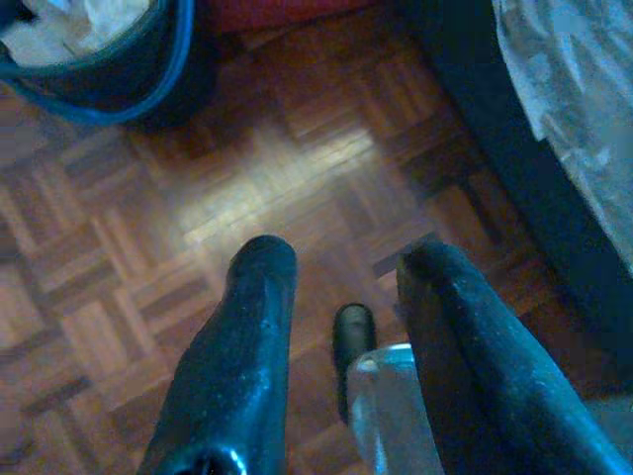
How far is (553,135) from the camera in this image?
1.404 ft

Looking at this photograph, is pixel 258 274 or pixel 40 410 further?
pixel 40 410

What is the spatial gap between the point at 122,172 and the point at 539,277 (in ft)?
2.35

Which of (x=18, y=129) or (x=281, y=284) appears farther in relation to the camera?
(x=18, y=129)

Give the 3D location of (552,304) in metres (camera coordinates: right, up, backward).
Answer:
(0.377, -0.109, -0.647)

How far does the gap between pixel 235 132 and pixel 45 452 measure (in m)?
0.60

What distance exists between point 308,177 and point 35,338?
0.52 meters

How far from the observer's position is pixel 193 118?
685mm

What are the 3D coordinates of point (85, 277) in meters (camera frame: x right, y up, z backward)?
(-0.389, -0.068, -0.669)

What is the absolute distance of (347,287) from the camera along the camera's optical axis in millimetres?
658

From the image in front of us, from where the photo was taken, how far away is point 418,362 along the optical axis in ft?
0.29

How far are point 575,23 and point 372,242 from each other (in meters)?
0.40

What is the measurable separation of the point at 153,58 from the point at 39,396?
0.57m

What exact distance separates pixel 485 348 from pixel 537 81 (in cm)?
43.5

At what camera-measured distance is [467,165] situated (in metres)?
0.67

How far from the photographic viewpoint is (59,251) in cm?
67.5

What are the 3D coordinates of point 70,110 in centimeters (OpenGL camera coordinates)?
(-27.8, 14.2, -44.9)

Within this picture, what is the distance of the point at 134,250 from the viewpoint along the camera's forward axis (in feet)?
2.20

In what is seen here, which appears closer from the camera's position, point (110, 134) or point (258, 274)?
point (258, 274)

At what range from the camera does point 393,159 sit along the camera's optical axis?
2.230ft

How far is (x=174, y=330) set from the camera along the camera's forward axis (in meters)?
0.65
